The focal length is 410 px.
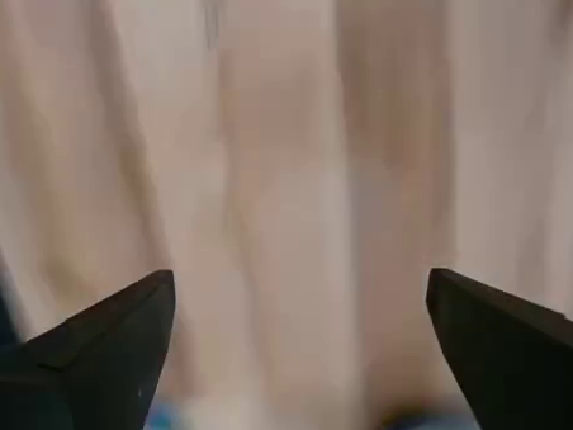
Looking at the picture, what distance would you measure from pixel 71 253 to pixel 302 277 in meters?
0.116

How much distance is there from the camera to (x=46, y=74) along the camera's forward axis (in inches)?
6.71

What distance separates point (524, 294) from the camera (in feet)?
0.622

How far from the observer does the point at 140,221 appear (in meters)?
0.192

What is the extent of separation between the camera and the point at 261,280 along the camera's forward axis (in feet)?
0.649

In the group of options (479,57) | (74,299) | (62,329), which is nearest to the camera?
(62,329)

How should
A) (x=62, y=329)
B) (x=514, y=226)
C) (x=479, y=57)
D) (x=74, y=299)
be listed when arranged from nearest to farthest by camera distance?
(x=62, y=329) < (x=479, y=57) < (x=514, y=226) < (x=74, y=299)

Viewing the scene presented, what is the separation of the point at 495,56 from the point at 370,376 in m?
0.156

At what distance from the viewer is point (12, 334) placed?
222 millimetres

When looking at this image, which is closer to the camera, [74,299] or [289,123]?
[289,123]

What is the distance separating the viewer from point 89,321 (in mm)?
73

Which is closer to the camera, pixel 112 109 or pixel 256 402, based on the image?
pixel 112 109

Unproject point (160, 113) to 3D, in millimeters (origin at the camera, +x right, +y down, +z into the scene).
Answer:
(-54, -43, 173)

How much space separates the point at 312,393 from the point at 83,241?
14.3cm

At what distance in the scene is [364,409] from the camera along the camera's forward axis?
0.723 ft

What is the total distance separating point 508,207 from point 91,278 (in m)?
0.198

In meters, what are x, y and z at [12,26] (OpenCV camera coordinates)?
(-0.114, -0.079, 0.165)

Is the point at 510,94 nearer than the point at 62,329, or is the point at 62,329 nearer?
the point at 62,329

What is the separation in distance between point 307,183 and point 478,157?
7.0 cm

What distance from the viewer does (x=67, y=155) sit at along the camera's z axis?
0.183 meters

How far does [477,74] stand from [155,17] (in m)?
0.126

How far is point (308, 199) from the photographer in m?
0.182

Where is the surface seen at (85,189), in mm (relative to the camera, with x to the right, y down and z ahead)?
(-94, -12, 188)
